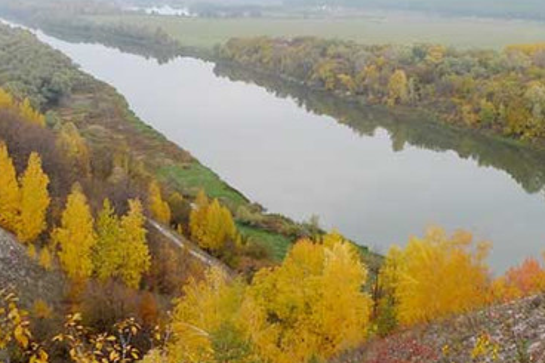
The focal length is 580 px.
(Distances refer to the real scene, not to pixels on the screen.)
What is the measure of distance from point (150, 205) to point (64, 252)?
1109 centimetres

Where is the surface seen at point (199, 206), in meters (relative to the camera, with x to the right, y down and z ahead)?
(-5.13, 1.73, 43.02)

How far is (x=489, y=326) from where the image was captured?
1195 cm

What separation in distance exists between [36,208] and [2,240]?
3.18 m

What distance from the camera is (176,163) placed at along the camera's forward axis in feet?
192

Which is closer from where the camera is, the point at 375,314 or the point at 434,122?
the point at 375,314

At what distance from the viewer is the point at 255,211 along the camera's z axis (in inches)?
1805

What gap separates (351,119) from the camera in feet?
257

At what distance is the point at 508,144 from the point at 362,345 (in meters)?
53.8

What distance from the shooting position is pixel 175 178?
53.9m

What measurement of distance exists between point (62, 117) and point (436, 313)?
63.2m

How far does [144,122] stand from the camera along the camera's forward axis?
76451 millimetres

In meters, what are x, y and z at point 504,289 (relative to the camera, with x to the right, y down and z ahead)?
(9.04, 4.18, 22.17)

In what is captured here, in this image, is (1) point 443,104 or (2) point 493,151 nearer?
(2) point 493,151

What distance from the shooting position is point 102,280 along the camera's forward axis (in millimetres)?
30972

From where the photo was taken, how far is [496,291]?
72.4ft

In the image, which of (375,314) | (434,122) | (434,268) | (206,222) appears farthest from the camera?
(434,122)

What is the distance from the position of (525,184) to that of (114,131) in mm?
45300

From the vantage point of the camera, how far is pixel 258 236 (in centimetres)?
4224

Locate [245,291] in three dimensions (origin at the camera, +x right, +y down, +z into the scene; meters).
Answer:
(-1.04, 4.49, 24.73)

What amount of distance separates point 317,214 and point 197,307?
25.0 m

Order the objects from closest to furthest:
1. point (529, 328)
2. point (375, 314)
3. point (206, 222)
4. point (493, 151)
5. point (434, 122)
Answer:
point (529, 328) → point (375, 314) → point (206, 222) → point (493, 151) → point (434, 122)
